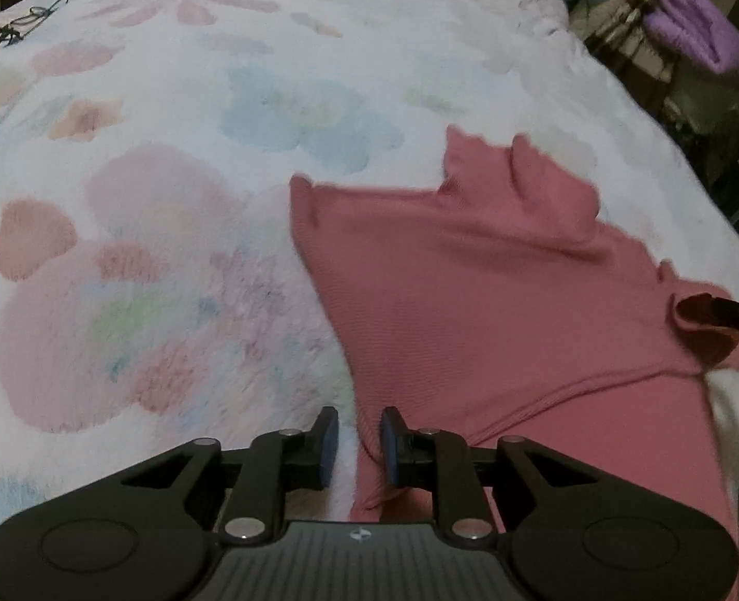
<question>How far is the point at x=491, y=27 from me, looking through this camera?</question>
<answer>roughly 77 cm</answer>
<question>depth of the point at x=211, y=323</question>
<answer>roughly 16 cm</answer>
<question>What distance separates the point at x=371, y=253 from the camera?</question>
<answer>roughly 22 cm</answer>
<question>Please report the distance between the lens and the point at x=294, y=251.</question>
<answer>roughly 21 cm</answer>
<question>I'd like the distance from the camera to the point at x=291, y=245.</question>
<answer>roughly 21 cm</answer>
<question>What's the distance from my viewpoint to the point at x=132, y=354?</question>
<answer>roughly 14 cm</answer>
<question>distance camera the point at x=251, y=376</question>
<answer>roughly 16 cm</answer>
